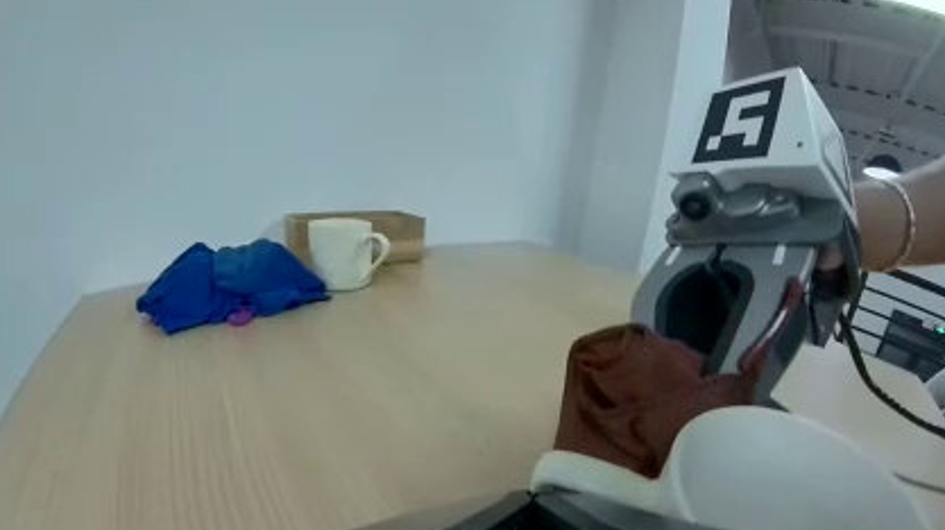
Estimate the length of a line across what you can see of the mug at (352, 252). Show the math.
Physical size ≈ 10.0 cm
Edges: (313, 258), (390, 247)
Apparent size = √((390 − 313)² + (258 − 247)²) = 78 px
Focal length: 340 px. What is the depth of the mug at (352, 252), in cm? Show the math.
Distance = focal length × physical size ÷ apparent size = 340 × 10.0 ÷ 78 = 43.6 cm
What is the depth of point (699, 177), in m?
0.166
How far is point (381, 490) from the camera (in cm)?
16.9
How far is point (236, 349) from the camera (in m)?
0.254
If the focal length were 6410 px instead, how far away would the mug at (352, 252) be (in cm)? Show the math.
Distance = focal length × physical size ÷ apparent size = 6410 × 10.0 ÷ 78 = 821.8 cm
